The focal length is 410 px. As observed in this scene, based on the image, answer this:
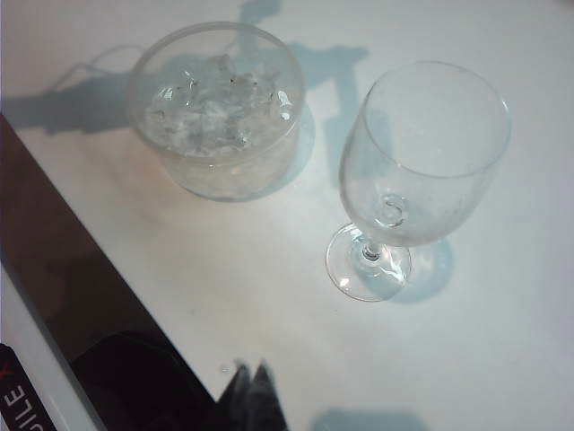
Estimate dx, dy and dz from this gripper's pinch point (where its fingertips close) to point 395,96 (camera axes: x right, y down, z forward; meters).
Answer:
(0.059, -0.095, 0.104)

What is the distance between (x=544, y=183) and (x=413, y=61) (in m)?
0.19

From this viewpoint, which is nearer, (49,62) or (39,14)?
(49,62)

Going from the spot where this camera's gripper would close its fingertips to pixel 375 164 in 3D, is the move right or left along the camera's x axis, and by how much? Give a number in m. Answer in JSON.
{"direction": "right", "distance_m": 0.047}

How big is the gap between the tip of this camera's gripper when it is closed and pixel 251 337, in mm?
256

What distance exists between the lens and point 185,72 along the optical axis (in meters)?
0.40

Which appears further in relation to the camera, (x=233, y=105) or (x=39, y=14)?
(x=39, y=14)

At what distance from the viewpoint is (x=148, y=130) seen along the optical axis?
36.8 cm

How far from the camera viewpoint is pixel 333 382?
0.33m

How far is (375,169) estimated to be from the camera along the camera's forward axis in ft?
0.62

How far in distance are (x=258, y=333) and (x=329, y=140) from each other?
205mm

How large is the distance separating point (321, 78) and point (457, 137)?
0.929 feet

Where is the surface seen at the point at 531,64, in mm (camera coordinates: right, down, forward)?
(267, -167, 456)

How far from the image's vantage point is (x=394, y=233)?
0.704ft

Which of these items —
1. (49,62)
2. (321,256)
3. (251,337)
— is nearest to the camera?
(251,337)

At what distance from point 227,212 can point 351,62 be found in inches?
8.92

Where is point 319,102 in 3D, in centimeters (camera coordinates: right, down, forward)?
(3.0, -12.1, 44.3)

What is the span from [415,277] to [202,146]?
235 mm

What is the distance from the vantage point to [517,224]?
0.38m

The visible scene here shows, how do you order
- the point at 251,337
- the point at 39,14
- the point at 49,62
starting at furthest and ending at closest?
the point at 39,14 → the point at 49,62 → the point at 251,337

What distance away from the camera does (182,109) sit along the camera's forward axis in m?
0.41

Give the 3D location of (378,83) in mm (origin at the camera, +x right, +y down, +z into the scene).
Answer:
(41, -61, 192)

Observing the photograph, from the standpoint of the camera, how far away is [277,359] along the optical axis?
0.33 metres

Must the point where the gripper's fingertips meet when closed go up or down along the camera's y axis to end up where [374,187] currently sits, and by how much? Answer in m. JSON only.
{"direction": "up", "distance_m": 0.050}

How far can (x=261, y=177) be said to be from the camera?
15.04 inches

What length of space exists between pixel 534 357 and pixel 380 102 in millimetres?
262
